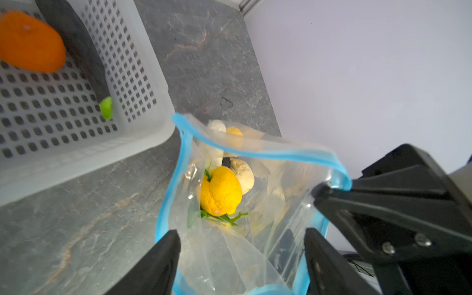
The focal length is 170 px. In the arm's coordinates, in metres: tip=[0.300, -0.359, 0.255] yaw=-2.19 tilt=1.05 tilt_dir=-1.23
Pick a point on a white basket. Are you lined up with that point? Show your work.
White basket: pixel (58, 139)
Where the gripper would land if it went straight down: (127, 220)
Offset right in the image: about -0.096 m
Offset up in the image: about 0.096 m
Image right, in the arm's axes = (cos(yaw), sin(yaw)) = (cos(-2.19), sin(-2.19)) = (-0.580, -0.814)
Image up, in the arm's axes = (-sin(yaw), cos(yaw)) = (0.814, -0.580)
Move = offset right * image right + offset up * image up = -0.096 * (-0.580, -0.814) + 0.096 * (0.814, -0.580) = (0.134, 0.022) m
Goal = tip + move = (0.300, -0.359) + (0.134, 0.022) = (0.434, -0.337) m
Length of the move = sqrt(0.134^2 + 0.022^2) = 0.136 m
Lined up (within 0.02 m)? 0.136 >= 0.02, so no
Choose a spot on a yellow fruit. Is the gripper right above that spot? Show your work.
Yellow fruit: pixel (220, 191)
Where the gripper would land if it went straight down: (127, 220)
Offset right in the image: about 0.096 m
Offset up in the image: about 0.039 m
Image right, in the arm's axes = (cos(yaw), sin(yaw)) = (cos(-2.19), sin(-2.19)) = (-0.580, -0.814)
Image up, in the arm's axes = (-sin(yaw), cos(yaw)) = (0.814, -0.580)
Move = offset right * image right + offset up * image up = 0.096 * (-0.580, -0.814) + 0.039 * (0.814, -0.580) = (-0.024, -0.101) m
Goal = tip + move = (0.300, -0.359) + (-0.024, -0.101) = (0.276, -0.460) m
Length of the move = sqrt((-0.024)^2 + (-0.101)^2) = 0.104 m
Lined up (within 0.02 m)? 0.104 >= 0.02, so no
